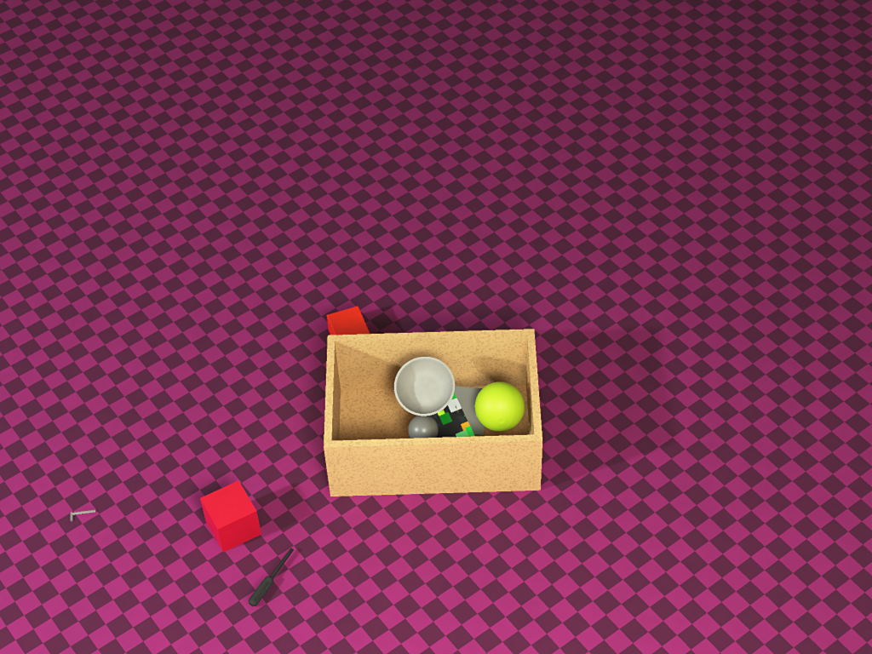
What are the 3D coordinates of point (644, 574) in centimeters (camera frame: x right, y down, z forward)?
(28.5, 33.9, 217.1)

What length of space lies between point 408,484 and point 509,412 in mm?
177

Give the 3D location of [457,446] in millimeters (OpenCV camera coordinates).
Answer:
(30, 164, 2181)

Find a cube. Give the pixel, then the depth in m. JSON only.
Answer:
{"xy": [231, 516], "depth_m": 2.180}

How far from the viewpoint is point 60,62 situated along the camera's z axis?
9.510ft

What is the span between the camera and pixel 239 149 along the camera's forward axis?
8.981 ft

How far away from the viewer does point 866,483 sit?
7.407 feet

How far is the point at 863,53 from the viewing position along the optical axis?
2855 mm

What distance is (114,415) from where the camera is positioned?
237.2cm

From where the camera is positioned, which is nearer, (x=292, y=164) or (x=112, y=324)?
(x=112, y=324)

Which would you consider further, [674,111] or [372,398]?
[674,111]

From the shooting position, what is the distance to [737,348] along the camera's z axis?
2.423 metres

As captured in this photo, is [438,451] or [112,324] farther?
[112,324]

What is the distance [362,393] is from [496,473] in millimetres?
269

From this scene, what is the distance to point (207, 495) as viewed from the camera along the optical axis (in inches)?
86.78

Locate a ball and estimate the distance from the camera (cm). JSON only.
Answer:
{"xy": [422, 427], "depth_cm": 222.9}

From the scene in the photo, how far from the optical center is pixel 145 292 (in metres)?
2.530

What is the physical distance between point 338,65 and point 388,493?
94.3 centimetres

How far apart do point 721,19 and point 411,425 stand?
44.72 inches
